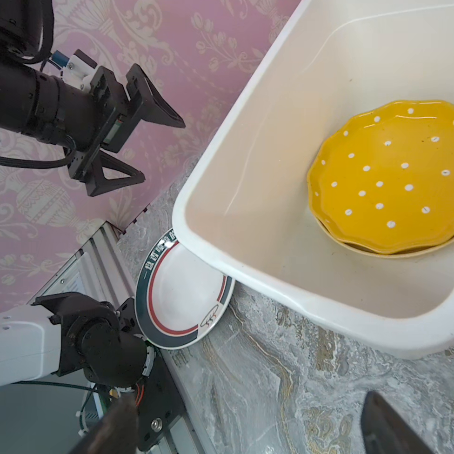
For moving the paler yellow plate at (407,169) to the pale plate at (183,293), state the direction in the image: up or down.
down
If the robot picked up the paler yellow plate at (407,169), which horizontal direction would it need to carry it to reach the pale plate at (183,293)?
left
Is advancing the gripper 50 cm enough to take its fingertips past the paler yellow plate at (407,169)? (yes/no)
yes
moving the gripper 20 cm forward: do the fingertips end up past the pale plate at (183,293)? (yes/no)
no
